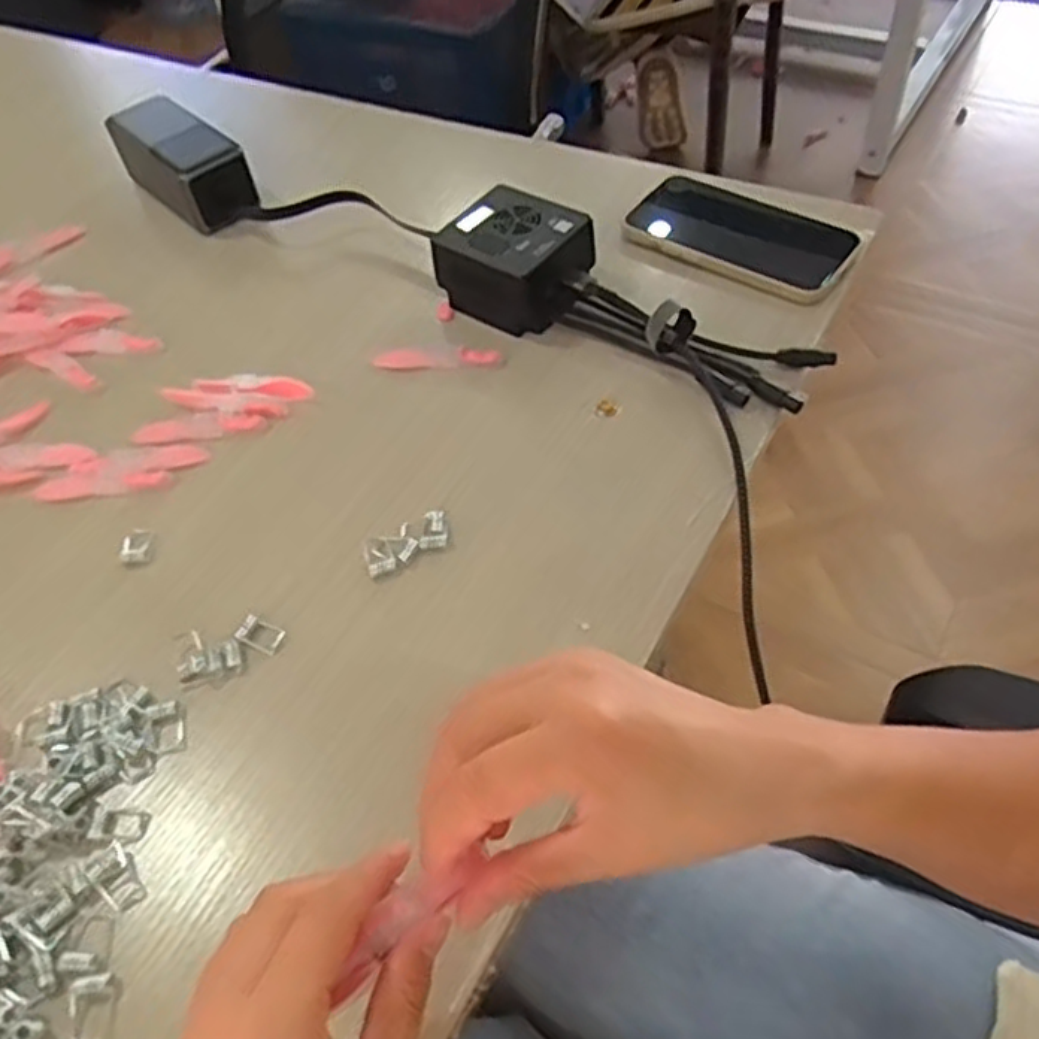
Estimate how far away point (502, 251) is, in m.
0.53
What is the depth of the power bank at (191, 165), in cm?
66.2
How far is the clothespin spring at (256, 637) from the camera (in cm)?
43.1
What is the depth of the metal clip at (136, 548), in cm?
47.2
